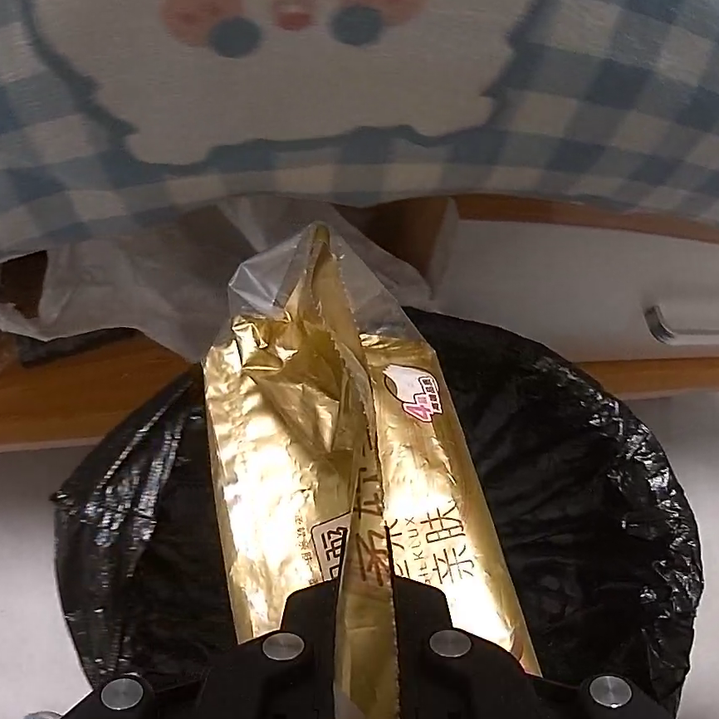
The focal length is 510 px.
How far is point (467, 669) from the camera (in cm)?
7.3
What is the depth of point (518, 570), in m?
0.340
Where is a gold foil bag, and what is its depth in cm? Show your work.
Pixel: (308, 350)
Endpoints: (230, 597), (500, 549)
Size in pixels = √((500 - 230)² + (597 - 549)²) = 274 px
Actual size ≈ 7.6 cm
Depth = focal length × actual size / size in pixels = 510 × 7.6 / 274 = 14.1 cm
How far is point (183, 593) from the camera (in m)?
0.232
